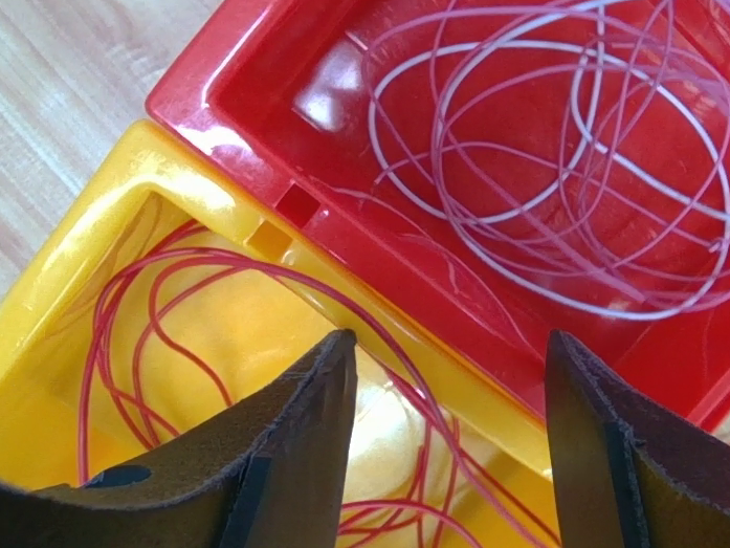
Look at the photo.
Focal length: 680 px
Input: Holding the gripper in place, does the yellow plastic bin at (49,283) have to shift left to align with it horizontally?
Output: No
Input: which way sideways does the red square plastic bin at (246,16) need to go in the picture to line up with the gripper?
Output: Right
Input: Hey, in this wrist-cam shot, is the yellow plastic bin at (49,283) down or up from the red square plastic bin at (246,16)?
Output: Down
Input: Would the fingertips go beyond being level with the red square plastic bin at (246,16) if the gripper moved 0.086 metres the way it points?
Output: Yes
